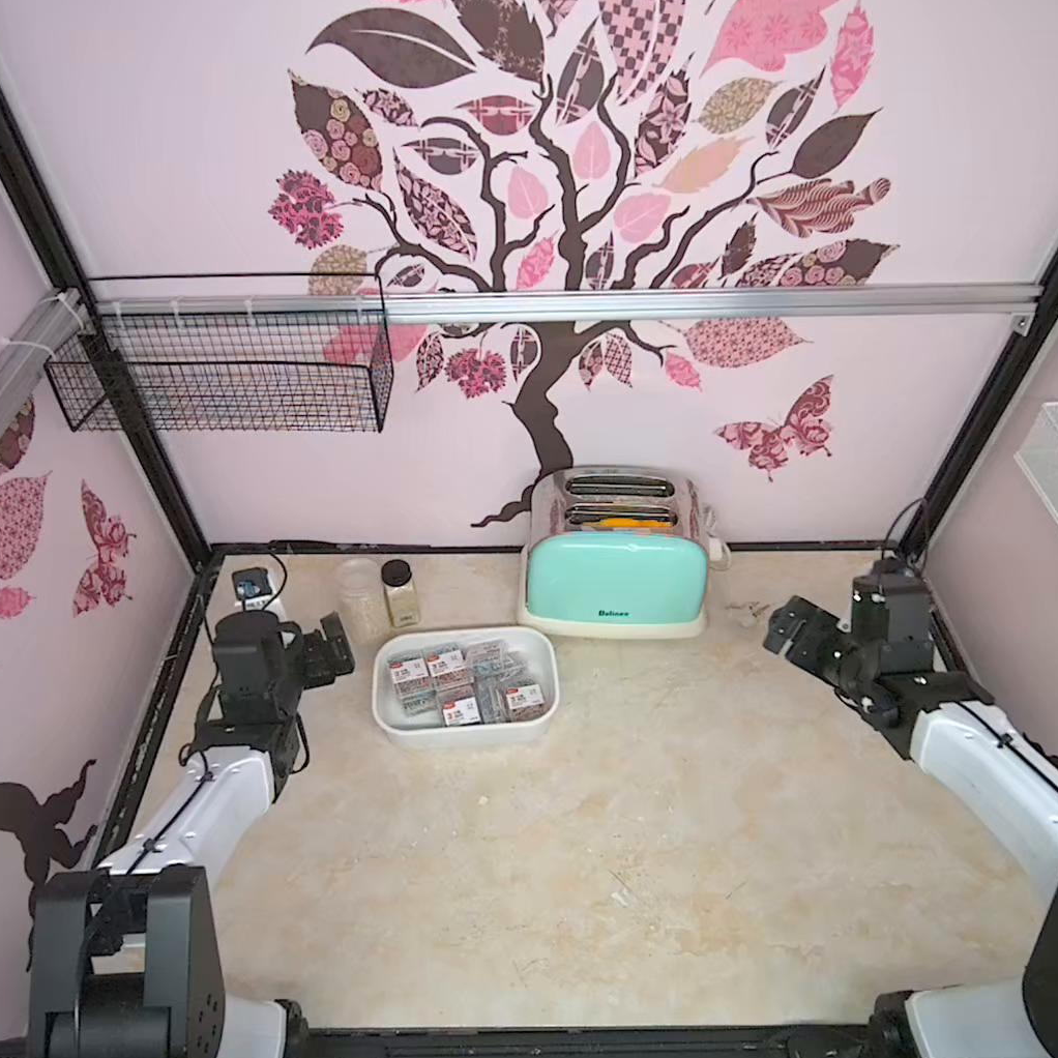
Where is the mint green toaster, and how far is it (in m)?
(618, 551), 0.995 m
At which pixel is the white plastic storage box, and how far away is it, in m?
(458, 686), 1.014 m
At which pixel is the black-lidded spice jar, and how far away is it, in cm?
(402, 610), 109.8 cm
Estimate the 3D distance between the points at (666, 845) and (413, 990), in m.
0.338
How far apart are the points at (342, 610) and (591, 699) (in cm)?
37.9
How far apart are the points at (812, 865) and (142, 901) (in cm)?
73.9
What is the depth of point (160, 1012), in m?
0.428
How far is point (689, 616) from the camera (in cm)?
108.2
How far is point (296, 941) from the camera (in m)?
0.854
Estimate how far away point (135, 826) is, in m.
0.937
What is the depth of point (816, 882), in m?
0.888
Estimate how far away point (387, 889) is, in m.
0.899
